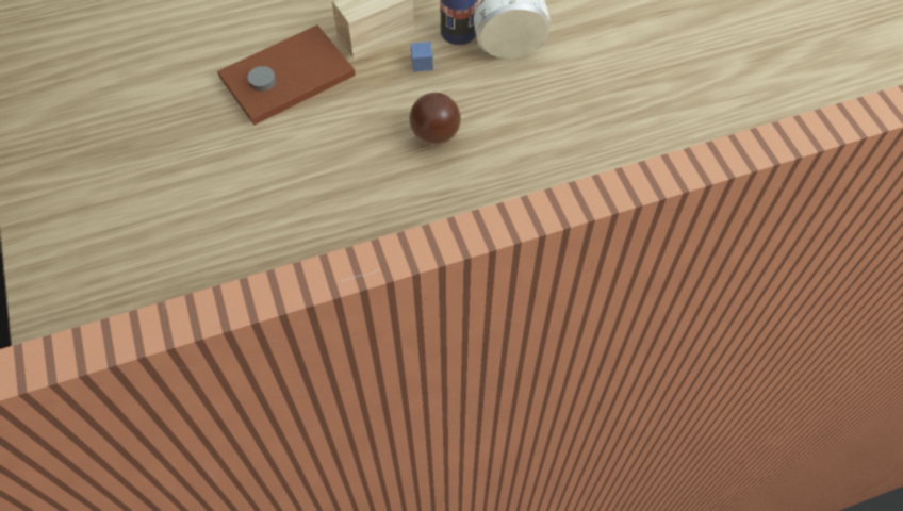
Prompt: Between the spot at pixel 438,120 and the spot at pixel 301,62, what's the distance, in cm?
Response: 20.2 centimeters

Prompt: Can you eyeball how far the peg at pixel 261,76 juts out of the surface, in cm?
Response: 0.9 centimeters

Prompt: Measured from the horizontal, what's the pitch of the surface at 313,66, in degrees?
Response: 0 deg

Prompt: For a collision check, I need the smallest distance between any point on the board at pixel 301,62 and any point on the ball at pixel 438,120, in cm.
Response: 10.2 centimeters

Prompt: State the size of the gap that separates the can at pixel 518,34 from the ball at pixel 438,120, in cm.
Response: 9.1 centimeters

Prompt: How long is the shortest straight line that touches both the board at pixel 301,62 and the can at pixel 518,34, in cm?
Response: 14.6 centimeters

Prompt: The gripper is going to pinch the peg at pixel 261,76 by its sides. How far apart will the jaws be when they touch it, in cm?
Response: 3.0 centimeters

